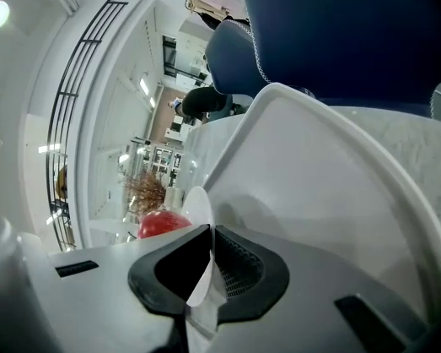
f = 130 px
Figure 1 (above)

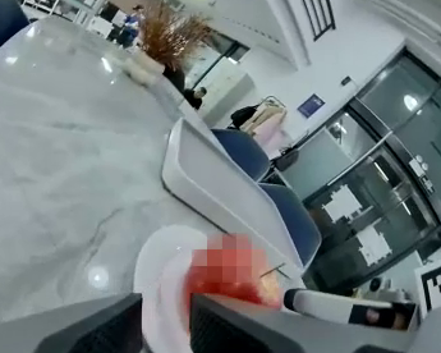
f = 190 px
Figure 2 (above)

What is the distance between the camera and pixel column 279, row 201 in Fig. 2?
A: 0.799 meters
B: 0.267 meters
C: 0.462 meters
A

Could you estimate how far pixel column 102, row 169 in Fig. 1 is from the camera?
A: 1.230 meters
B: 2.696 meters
B

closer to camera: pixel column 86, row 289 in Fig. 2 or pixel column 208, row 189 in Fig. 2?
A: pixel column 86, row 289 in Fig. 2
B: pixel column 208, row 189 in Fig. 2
A

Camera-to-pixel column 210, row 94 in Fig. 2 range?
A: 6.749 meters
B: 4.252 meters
B

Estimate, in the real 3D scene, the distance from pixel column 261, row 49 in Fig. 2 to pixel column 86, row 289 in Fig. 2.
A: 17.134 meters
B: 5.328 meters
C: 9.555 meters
B

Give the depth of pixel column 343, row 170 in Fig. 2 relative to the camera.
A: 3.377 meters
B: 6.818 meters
A

